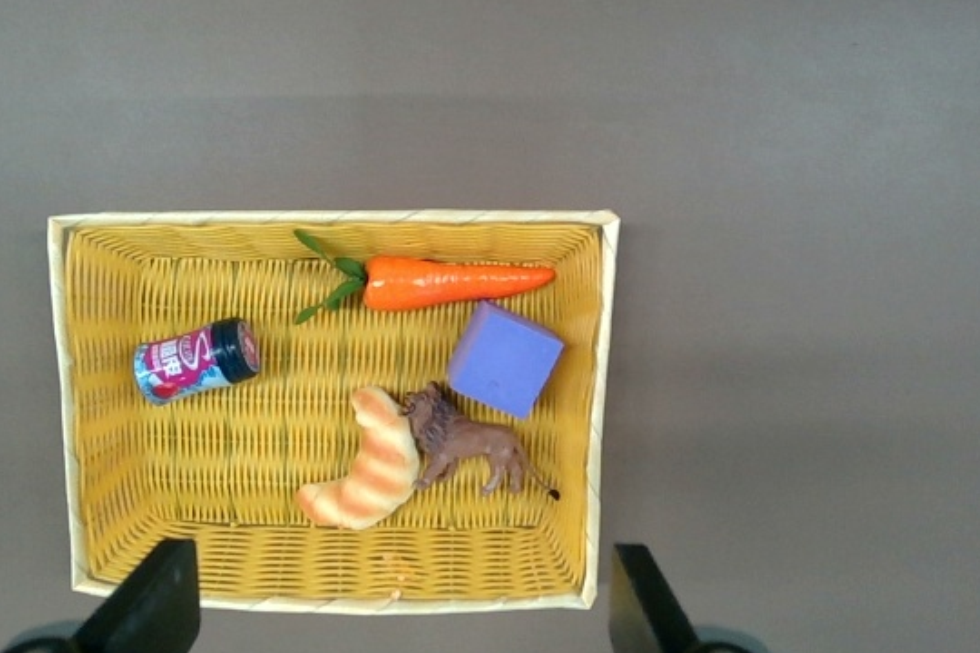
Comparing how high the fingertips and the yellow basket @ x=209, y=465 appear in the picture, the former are lower.
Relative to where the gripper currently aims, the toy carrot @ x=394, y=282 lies 32mm to the left and 35mm up.
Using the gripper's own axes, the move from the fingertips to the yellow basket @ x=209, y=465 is 185mm to the left, 116mm down and 390mm forward.
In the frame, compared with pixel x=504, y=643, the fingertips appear higher.
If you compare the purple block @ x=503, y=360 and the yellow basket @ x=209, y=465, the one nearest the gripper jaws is the purple block.
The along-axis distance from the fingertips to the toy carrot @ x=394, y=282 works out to 352mm.
